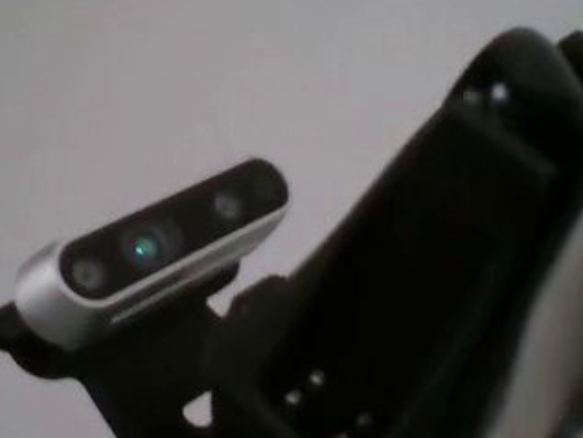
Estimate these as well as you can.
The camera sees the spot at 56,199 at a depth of 0.78 m.
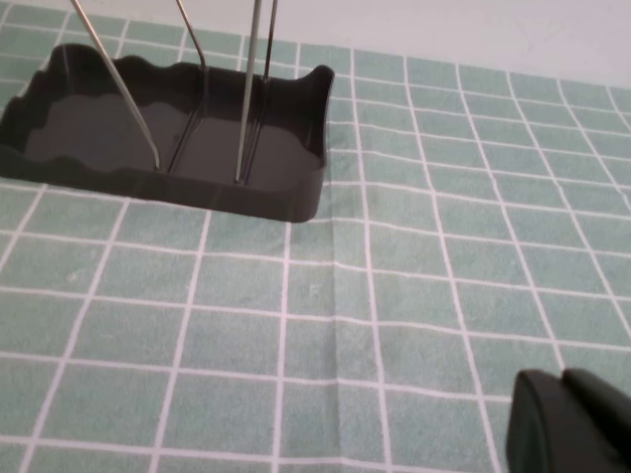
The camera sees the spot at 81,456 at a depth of 0.23 m.
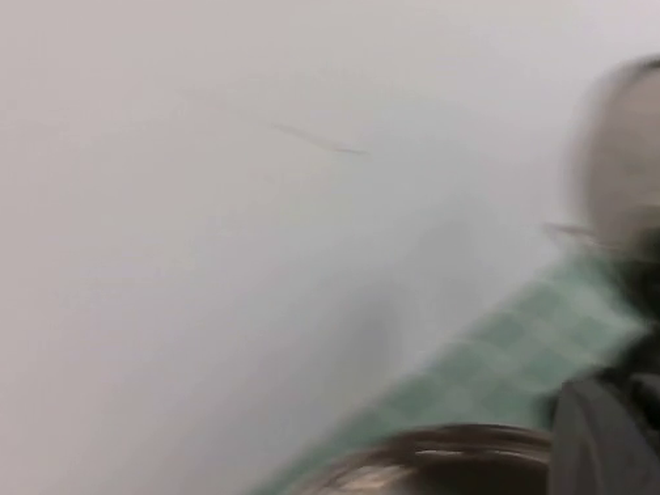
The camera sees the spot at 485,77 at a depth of 0.53 m.
